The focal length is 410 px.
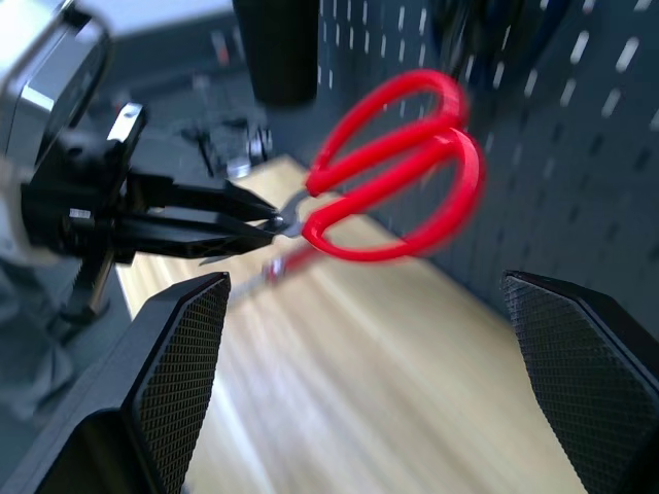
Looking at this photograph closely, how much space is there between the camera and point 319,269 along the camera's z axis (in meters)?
0.45

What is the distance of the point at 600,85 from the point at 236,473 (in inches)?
13.30

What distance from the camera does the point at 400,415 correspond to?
313 mm

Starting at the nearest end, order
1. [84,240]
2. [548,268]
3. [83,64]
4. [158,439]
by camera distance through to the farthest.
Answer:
[158,439], [83,64], [84,240], [548,268]

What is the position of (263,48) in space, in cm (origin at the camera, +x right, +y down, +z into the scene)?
(-5.0, -16.2, 33.1)

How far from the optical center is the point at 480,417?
0.30 meters

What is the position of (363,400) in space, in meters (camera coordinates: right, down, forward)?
(0.032, 0.125, 0.327)

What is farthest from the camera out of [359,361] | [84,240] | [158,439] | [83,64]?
[359,361]

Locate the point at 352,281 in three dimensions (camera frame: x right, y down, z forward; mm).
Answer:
(30, 37, 430)

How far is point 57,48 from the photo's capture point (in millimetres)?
130

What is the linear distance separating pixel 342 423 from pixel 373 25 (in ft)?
1.05

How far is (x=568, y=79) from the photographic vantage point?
0.21 metres

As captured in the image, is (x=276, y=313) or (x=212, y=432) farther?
(x=276, y=313)

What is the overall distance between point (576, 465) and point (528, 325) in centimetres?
2.9

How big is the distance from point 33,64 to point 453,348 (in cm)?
33.5

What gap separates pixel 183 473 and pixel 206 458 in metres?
0.28

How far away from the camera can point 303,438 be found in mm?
311

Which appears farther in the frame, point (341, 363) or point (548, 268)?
point (341, 363)

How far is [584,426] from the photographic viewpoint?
7.3 cm

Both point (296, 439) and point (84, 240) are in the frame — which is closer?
point (84, 240)

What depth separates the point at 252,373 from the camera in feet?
1.19

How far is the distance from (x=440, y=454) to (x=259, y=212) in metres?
0.21

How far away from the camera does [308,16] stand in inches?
12.41
